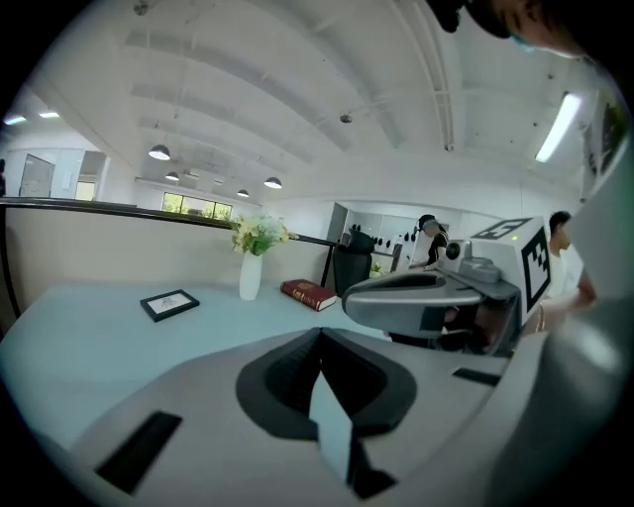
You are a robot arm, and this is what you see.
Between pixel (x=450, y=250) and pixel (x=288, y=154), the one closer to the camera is pixel (x=450, y=250).
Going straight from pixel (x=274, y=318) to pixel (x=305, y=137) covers 436.5 cm.
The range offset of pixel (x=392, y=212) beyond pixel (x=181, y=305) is 413.6 cm.
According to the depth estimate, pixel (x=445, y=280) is 10.5 cm from the camera.
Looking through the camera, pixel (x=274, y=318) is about 44.8 cm away.
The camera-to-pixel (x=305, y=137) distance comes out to 331.4 cm.
